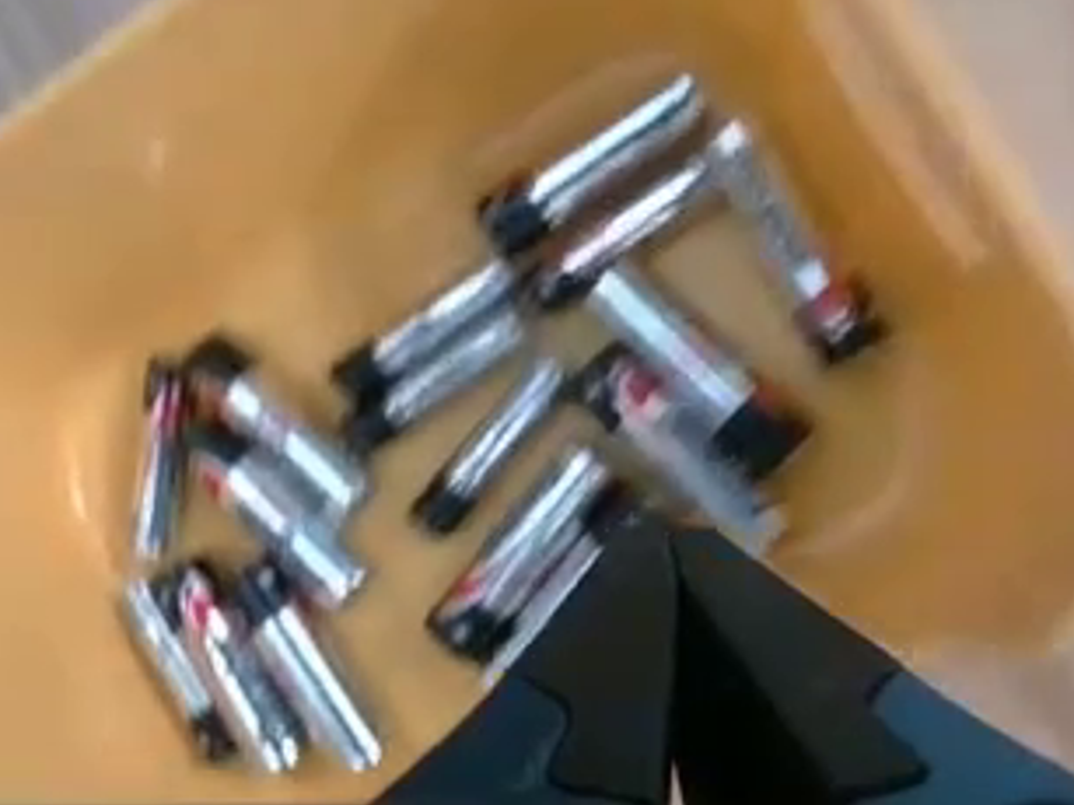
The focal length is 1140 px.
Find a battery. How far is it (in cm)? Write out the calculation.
Position in the image: (498, 435)
Opposite edges: (423, 528), (561, 365)
Size in pixels = √((561 - 423)² + (528 - 365)²) = 214 px
Actual size ≈ 4.5 cm
Depth = focal length · actual size / size in pixels = 1140 · 4.5 / 214 = 24.0 cm
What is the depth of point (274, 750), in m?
0.250
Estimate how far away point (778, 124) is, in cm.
22.4
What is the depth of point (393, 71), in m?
0.226
